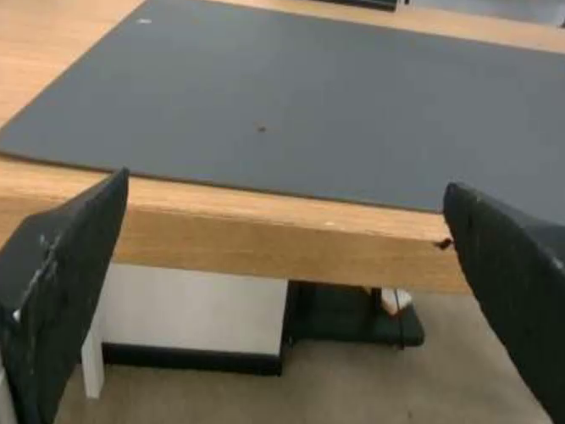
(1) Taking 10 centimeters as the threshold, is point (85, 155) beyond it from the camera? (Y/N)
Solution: Y.
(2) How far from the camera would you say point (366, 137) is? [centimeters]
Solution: 26
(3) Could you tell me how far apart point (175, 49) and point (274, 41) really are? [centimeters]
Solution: 11
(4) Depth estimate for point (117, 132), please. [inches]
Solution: 8
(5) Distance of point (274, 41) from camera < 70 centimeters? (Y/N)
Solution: Y.
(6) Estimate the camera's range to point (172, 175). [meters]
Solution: 0.19
